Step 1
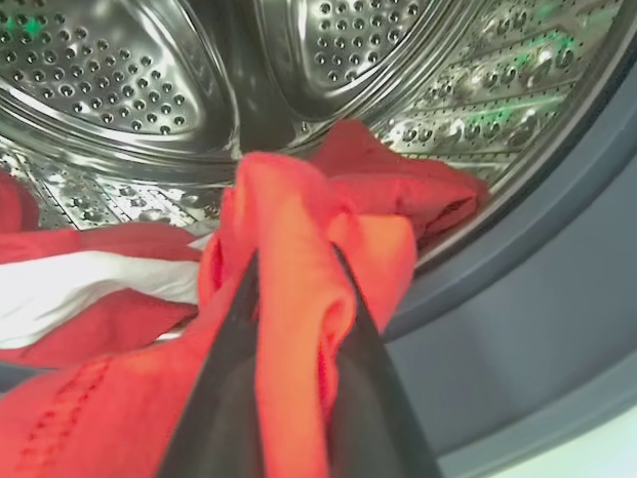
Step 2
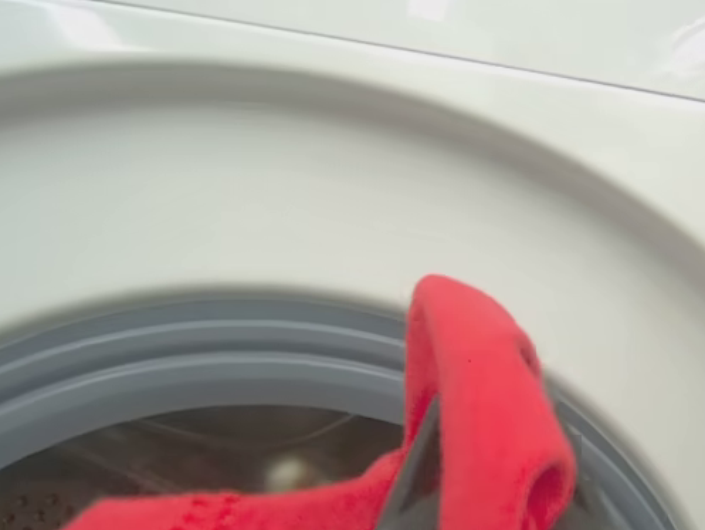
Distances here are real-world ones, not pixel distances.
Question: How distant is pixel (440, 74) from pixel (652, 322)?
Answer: roughly 102 mm

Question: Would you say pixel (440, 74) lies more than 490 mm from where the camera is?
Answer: no

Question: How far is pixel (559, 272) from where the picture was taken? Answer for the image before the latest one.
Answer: roughly 147 mm

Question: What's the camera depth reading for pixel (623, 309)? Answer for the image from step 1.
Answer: roughly 133 mm

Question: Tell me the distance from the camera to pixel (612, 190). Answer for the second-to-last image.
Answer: roughly 138 mm

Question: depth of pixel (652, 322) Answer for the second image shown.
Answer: roughly 212 mm

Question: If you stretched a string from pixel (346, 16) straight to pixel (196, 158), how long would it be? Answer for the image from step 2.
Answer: roughly 56 mm

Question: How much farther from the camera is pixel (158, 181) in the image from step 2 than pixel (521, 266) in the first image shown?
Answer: 48 mm

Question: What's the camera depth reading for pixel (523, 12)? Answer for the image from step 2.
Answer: roughly 195 mm

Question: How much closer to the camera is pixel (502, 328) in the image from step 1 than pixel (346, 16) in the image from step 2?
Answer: 41 mm

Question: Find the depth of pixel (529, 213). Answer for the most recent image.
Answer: roughly 208 mm

